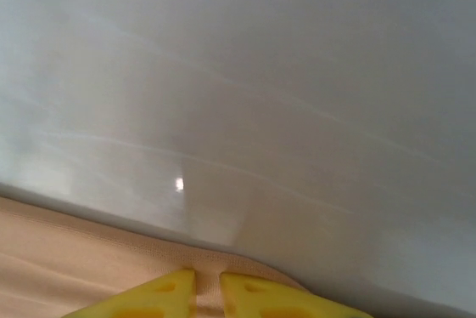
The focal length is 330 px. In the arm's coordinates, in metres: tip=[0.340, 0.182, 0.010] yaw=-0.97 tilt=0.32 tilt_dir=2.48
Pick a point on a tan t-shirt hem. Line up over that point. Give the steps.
Tan t-shirt hem: at (210, 281)
Where the gripper would land: (211, 286)
Error right in the image: about 0.000 m
Error up in the image: about 0.006 m
Image right, in the arm's axes = (cos(yaw), sin(yaw)) = (cos(-0.97), sin(-0.97)) = (0.565, -0.825)
Image up, in the arm's axes = (-sin(yaw), cos(yaw)) = (0.825, 0.565)
Move = error right * image right + error up * image up = 0.000 * (0.565, -0.825) + 0.006 * (0.825, 0.565) = (0.005, 0.003) m
New position = tip + move = (0.340, 0.182) + (0.005, 0.003) = (0.345, 0.185) m
Distance to move = sqrt(0.005^2 + 0.003^2) = 0.006 m
Lined up before moving (within 0.02 m)? 0.006 < 0.02, so yes
